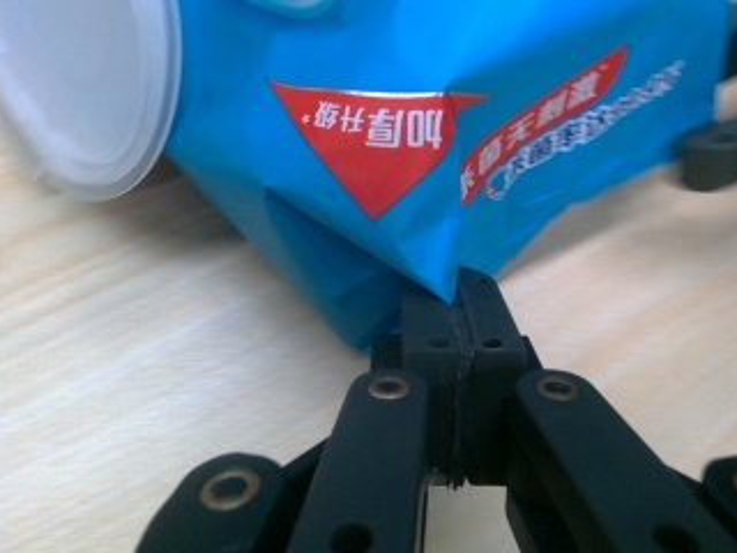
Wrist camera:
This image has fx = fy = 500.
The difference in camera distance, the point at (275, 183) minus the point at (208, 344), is -5 centimeters.
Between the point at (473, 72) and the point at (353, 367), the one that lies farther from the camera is the point at (353, 367).
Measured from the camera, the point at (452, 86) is 7 centimeters away.
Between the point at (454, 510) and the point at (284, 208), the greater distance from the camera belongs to the point at (454, 510).
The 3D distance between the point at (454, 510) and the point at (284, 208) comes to 8 centimeters.
